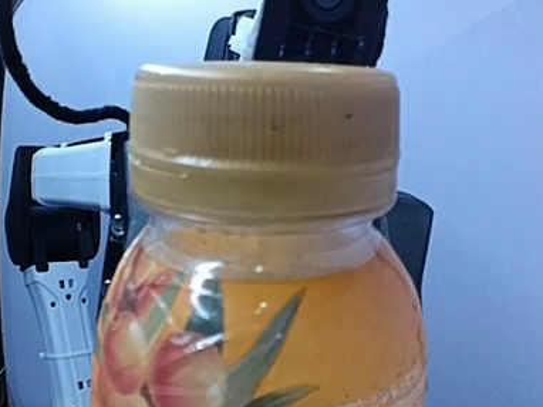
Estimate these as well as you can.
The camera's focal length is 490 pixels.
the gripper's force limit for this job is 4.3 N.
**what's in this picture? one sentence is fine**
a close-up of a clear bottle of orange drink with a gold-brown cap and fruit printed on its label, with white and black robot parts behind it against a pale wall.

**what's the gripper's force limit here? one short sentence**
the gripper's force limit is 4.3 N.

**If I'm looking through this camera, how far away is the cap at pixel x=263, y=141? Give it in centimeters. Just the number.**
5.9

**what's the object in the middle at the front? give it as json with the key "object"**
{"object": "bottle"}

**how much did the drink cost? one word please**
unknown

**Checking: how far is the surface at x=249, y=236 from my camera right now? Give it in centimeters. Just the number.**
6.2

